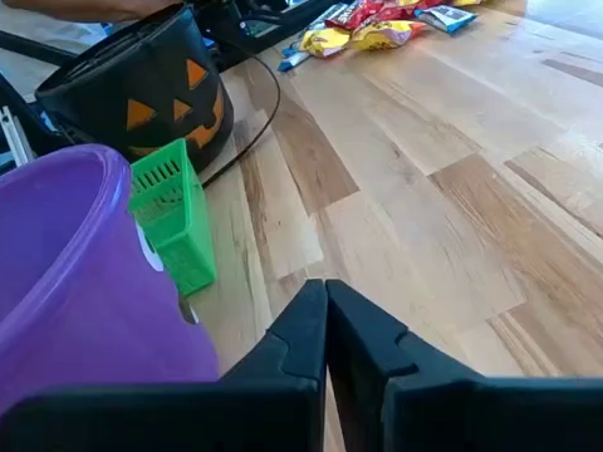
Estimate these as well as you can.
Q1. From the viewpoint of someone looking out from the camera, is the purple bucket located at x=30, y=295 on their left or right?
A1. left

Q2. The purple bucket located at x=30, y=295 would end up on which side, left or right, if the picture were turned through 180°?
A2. right

